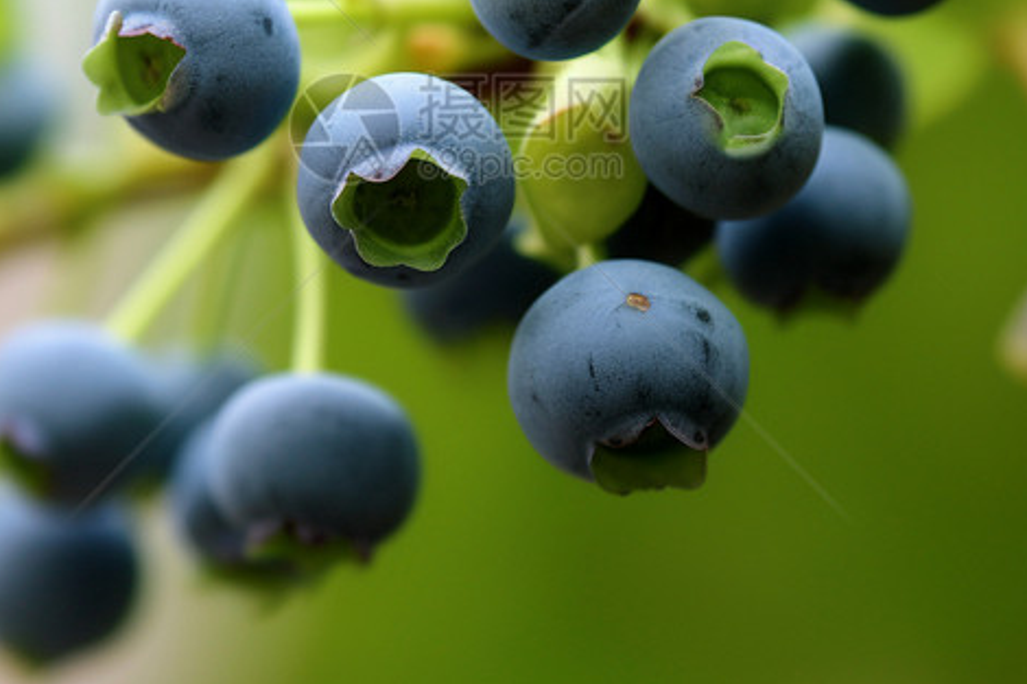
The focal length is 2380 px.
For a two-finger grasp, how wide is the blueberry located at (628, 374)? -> 13 millimeters
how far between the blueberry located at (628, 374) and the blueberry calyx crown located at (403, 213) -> 15 millimeters
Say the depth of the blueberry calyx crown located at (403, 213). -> 132 millimeters
